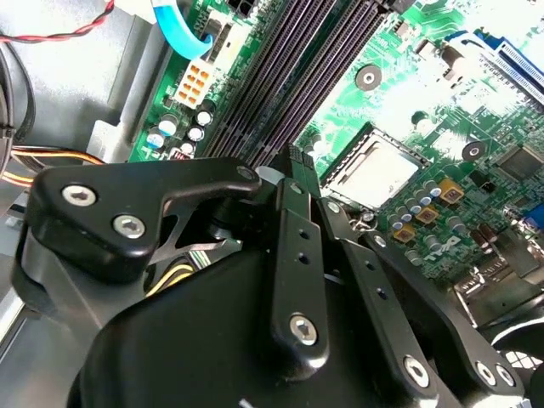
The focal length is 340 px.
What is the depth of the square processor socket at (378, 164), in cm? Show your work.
Actual size ≈ 4.0 cm
Edge pixels: (349, 200), (397, 142)
Size in the image = √((397 − 349)² + (200 − 142)²) = 75 px
Depth = focal length × actual size ÷ size in the image = 340 × 4.0 ÷ 75 = 18.1 cm
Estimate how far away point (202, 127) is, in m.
0.15
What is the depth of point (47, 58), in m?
0.15
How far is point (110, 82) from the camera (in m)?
0.16
